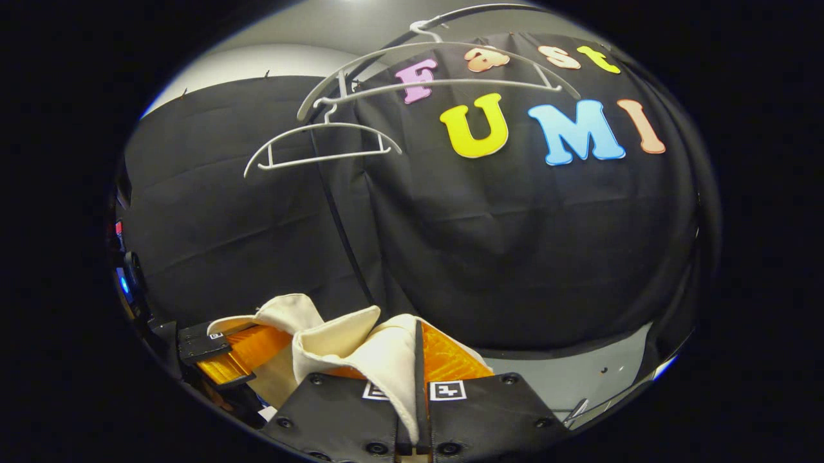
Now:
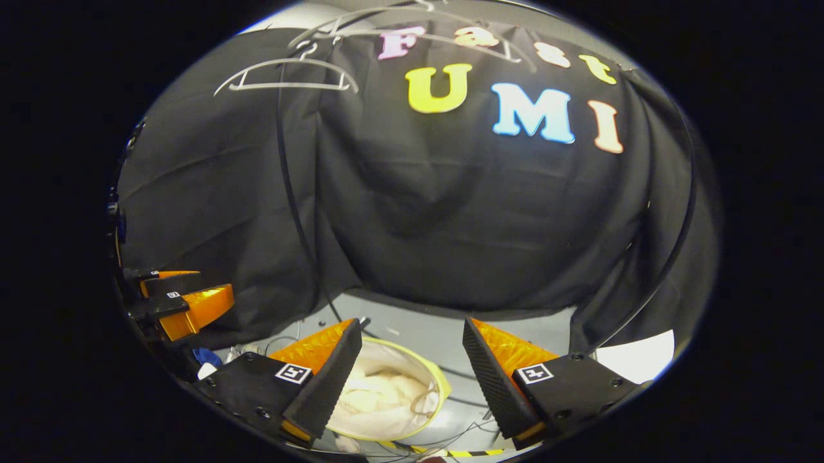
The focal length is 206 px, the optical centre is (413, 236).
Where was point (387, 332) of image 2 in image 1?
hidden
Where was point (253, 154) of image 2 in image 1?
[309, 221]
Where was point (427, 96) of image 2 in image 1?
[469, 138]
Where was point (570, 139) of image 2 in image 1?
[621, 152]
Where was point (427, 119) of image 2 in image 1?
[478, 164]
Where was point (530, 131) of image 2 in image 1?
[583, 154]
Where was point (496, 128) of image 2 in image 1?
[549, 160]
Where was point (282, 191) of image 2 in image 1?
[346, 256]
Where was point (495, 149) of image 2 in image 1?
[553, 184]
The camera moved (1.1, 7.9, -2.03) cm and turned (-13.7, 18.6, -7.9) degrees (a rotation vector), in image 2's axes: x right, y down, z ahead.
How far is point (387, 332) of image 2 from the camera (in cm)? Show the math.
Match in image 1: hidden, so can't triangulate
Depth ≈ 93.0 cm
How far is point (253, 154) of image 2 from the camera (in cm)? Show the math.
Match in image 1: (309, 221)
Lens distortion: too large to triangulate
Depth ≈ 66.6 cm
